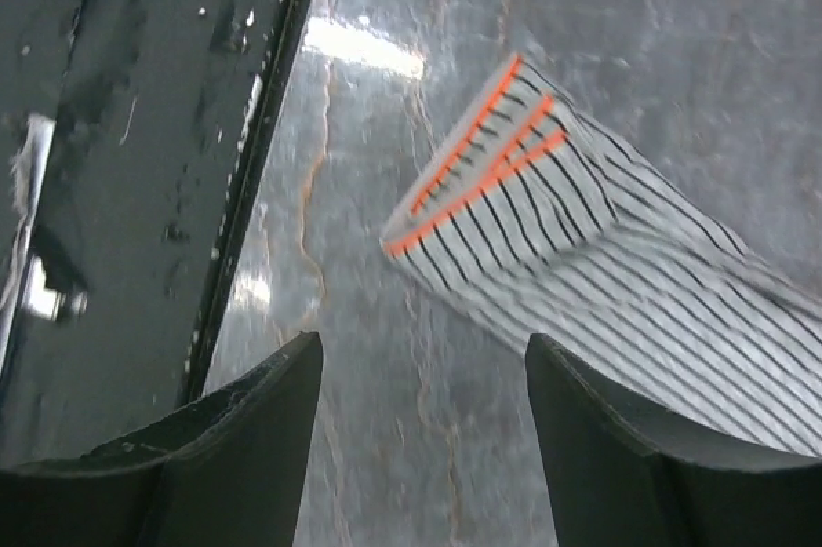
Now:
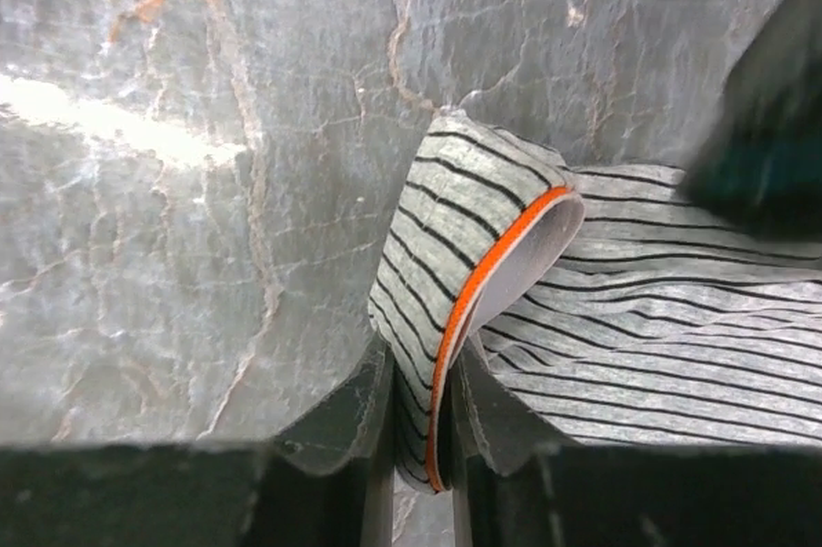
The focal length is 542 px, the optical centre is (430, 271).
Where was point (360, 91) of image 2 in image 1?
[401, 426]
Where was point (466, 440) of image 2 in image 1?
on the gripper
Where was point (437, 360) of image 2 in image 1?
moved
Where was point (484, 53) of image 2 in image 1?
[475, 395]
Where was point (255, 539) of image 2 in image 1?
on the gripper
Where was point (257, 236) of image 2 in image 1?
[339, 516]
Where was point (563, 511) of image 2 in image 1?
on the gripper
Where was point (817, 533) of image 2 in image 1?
on the gripper
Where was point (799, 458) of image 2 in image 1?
on the gripper
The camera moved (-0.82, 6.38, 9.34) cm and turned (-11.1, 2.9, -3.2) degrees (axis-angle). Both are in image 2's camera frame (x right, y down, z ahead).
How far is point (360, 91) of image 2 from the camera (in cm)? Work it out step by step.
In image 1: (401, 426)
Lens distortion: small
With the camera's turn undone = (401, 426) rotated by (11.1, -2.9, 3.2) degrees = (369, 315)
Parallax in y = 315 - 91 = 224 px
Pixels from centre = 315 - 271 = 44 px
Depth = (focal length * move down - pixels from centre * move ahead) / parallax = (542 * 6.38 - 44 * 9.34) / 224 = (3457.96 - 410.96) / 224 = 3047 / 224 = 13.6 cm
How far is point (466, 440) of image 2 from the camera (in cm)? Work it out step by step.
In image 1: it moves with the camera, so can't triangulate
Depth by eye ≈ 7.9 cm
